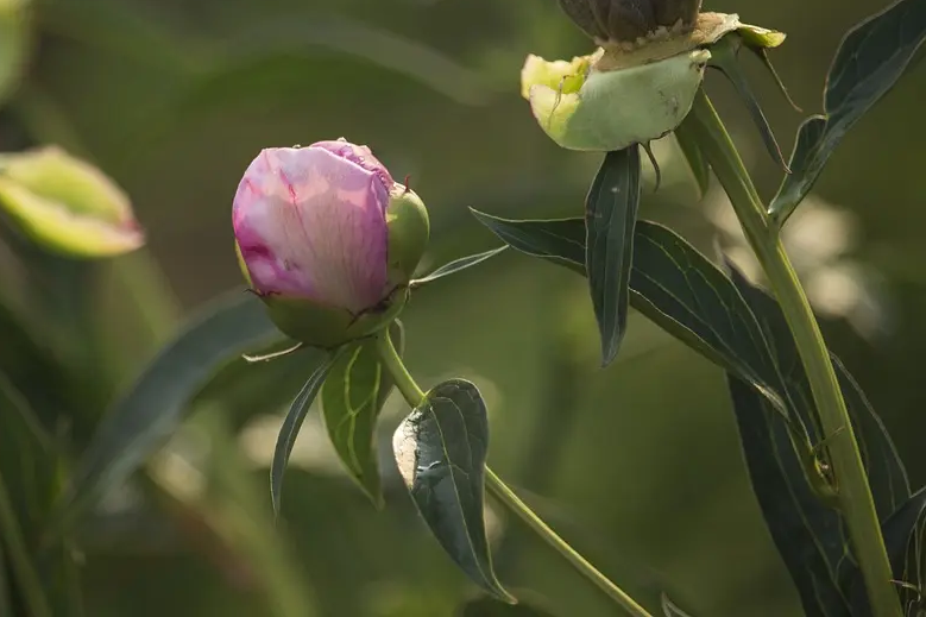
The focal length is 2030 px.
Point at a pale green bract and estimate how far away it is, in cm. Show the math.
Position in the image: (629, 86)
Edge pixels: (536, 117), (781, 33)
Size in the image = √((781 - 536)² + (117 - 33)²) = 259 px
Actual size ≈ 4.8 cm
Depth = focal length · actual size / size in the image = 2030 · 4.8 / 259 = 37.6 cm
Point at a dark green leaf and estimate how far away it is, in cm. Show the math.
Position in the image: (666, 291)
Edge pixels: (476, 211), (773, 360)
Size in the image = √((773 - 476)² + (360 - 211)²) = 332 px
Actual size ≈ 6.4 cm
Depth = focal length · actual size / size in the image = 2030 · 6.4 / 332 = 39.1 cm
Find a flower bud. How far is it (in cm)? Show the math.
Position in the image: (328, 239)
Edge pixels: (288, 149), (369, 332)
Size in the image = √((369 - 288)² + (332 - 149)²) = 200 px
Actual size ≈ 3.8 cm
Depth = focal length · actual size / size in the image = 2030 · 3.8 / 200 = 38.6 cm
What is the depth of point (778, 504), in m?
0.423
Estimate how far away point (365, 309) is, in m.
0.389
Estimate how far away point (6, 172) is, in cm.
51.3
